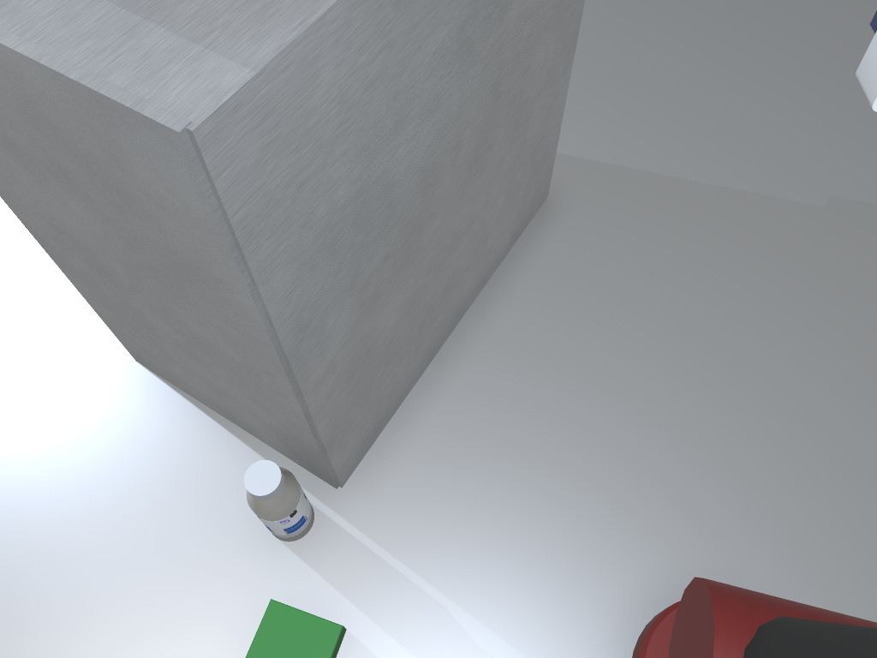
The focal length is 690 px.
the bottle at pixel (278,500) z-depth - 56.9 cm
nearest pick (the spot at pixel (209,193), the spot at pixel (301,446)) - the spot at pixel (209,193)
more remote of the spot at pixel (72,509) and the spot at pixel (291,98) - the spot at pixel (72,509)
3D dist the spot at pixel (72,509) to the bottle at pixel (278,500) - 24.5 cm
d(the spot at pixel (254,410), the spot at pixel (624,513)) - 35.9 cm
